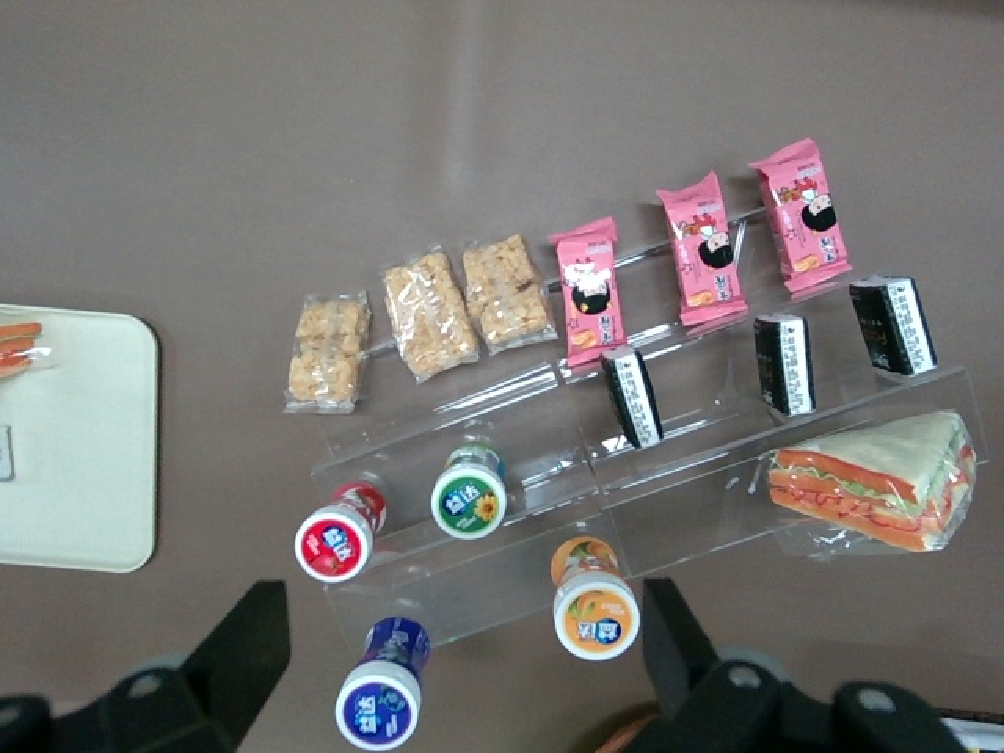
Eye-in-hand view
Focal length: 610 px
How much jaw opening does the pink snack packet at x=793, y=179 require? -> 5.3 cm
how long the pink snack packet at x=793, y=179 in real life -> 12.2 cm
